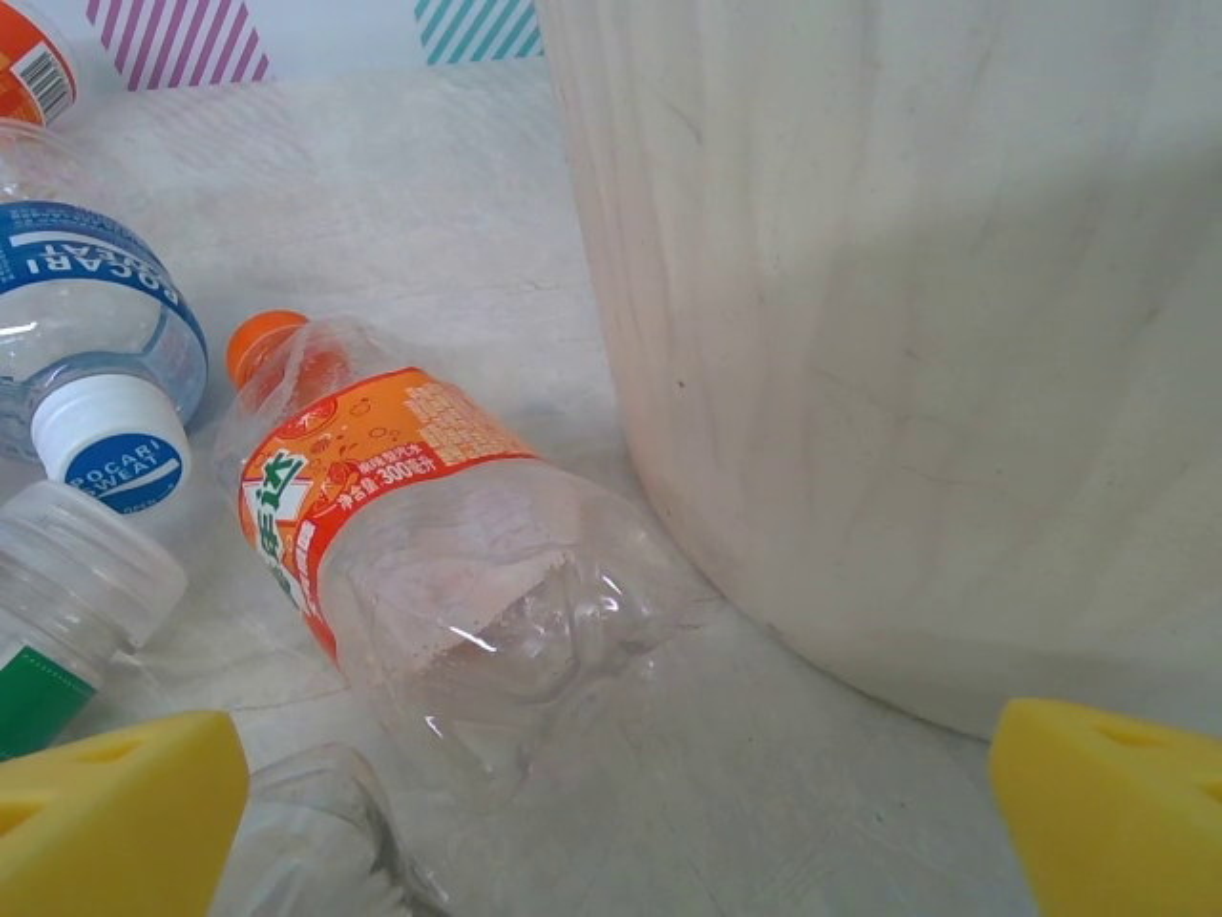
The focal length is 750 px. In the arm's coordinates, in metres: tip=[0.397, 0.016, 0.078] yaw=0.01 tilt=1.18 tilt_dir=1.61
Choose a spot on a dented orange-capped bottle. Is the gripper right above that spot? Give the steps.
Dented orange-capped bottle: pixel (421, 554)
Going straight down, the gripper lands at: (638, 874)
Offset right in the image ≈ -0.035 m
Offset up in the image ≈ 0.040 m
Image right, in the arm's axes = (cos(yaw), sin(yaw)) = (cos(0.01), sin(0.01)) = (1.000, 0.010)
Image up, in the arm's axes = (-sin(yaw), cos(yaw)) = (-0.010, 1.000)
Move = offset right × image right + offset up × image up = -0.035 × (1.000, 0.010) + 0.040 × (-0.010, 1.000) = (-0.035, 0.040) m
New position = tip + move = (0.397, 0.016) + (-0.035, 0.040) = (0.362, 0.056) m
Length of the move = √((-0.035)² + 0.040²) = 0.053 m
Lined up (within 0.02 m)? 0.053 ≥ 0.02, so no
